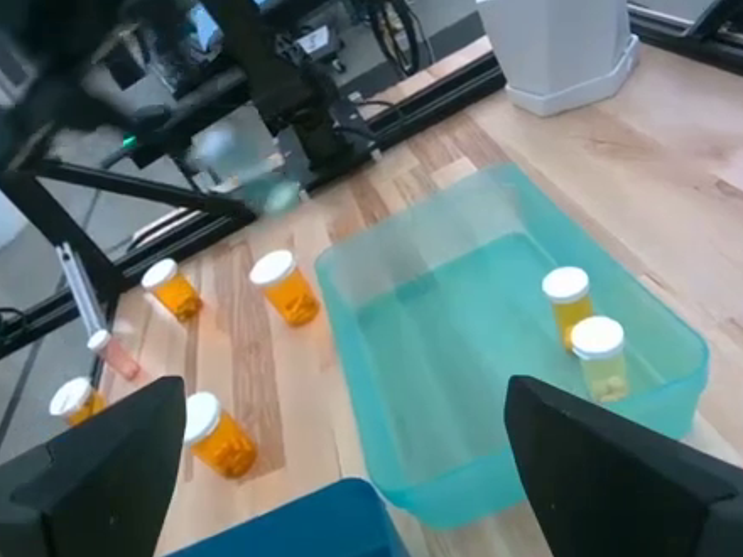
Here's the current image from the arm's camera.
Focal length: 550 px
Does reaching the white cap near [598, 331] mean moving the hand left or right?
Right
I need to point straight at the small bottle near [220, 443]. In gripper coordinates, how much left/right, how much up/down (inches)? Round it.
3 inches to the left, 8 inches down
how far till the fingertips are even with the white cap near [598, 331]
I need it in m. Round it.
0.19 meters
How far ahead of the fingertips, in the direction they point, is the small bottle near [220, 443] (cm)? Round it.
27 centimeters
